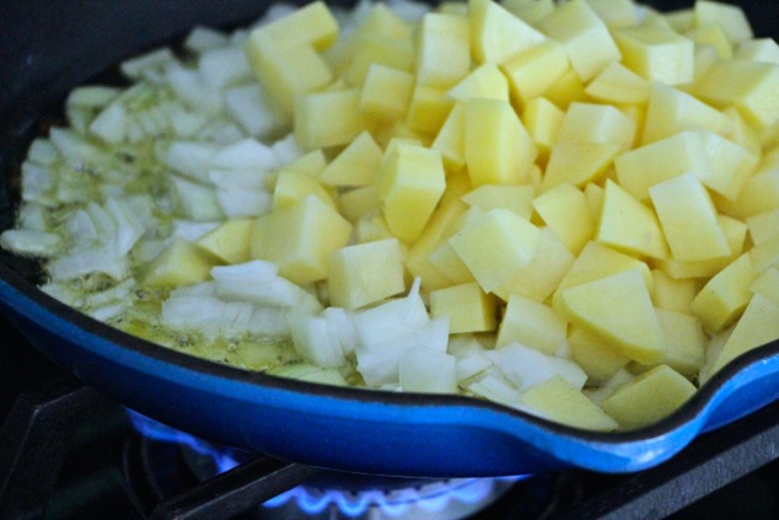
Teleop here, how wide is the yellow potato cube at pixel column 619, row 317 so I can set the jaws?
roughly 15 mm
Tell me the distance from the viewpoint to the yellow potato cube at pixel column 619, row 317.
roughly 285 mm
